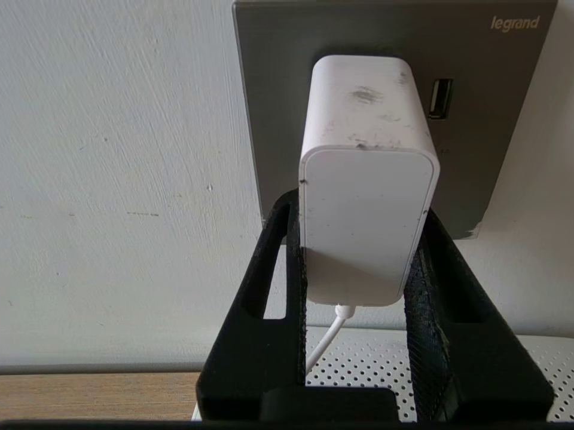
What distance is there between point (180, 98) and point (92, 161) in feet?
0.163

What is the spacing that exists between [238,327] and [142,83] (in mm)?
100

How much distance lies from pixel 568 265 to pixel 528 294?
1.04 inches

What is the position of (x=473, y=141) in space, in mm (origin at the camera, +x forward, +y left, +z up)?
(135, -67, 27)

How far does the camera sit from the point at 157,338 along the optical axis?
0.793 feet

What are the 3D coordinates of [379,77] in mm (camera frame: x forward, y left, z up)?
(107, -26, 38)

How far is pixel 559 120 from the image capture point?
140 mm

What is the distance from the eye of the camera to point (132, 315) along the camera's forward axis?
0.229 meters

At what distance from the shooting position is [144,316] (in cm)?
22.9

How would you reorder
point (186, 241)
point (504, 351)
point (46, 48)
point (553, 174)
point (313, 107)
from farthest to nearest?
point (186, 241)
point (553, 174)
point (46, 48)
point (313, 107)
point (504, 351)

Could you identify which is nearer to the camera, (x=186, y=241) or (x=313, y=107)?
(x=313, y=107)

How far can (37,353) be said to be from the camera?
26.0cm

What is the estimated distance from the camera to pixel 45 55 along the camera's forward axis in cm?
13.6

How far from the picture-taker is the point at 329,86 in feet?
0.342

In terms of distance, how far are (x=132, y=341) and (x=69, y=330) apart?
3.7 cm

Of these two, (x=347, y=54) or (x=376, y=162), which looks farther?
(x=347, y=54)

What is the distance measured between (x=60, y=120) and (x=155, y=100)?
39mm

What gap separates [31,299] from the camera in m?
0.224

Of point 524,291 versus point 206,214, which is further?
point 524,291

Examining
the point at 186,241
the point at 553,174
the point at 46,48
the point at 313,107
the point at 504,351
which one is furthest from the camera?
the point at 186,241

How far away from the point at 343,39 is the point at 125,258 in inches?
5.85

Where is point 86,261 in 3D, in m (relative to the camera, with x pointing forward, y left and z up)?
(0.202, 0.101, -0.024)

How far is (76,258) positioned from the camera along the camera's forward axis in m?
0.201
